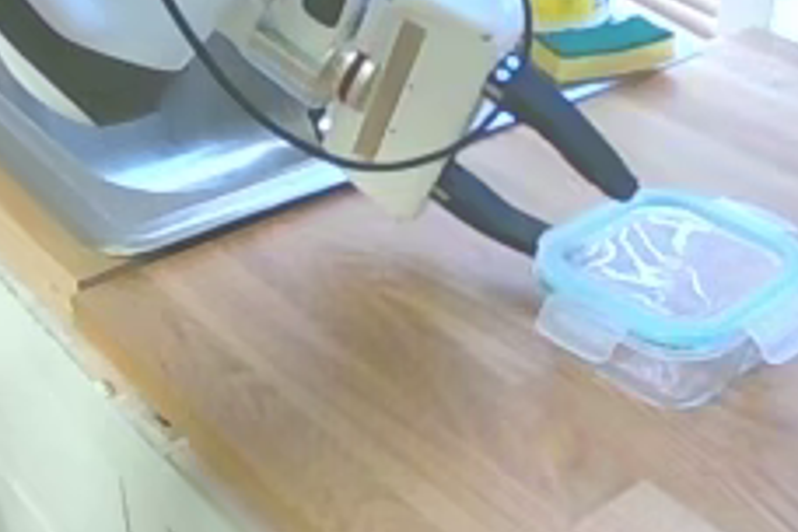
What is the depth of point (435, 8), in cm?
71.8
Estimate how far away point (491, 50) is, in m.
0.726
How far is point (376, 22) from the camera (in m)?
0.746
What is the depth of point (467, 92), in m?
0.756
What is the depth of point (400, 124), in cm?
80.5
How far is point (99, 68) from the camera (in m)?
0.680
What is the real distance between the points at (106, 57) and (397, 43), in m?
0.161
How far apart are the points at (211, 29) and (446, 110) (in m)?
0.136
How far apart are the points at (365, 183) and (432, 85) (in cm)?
12.1
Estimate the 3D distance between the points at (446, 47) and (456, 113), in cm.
4.8
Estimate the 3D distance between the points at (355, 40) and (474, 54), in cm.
7.2
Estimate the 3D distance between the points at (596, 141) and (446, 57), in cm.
9.4
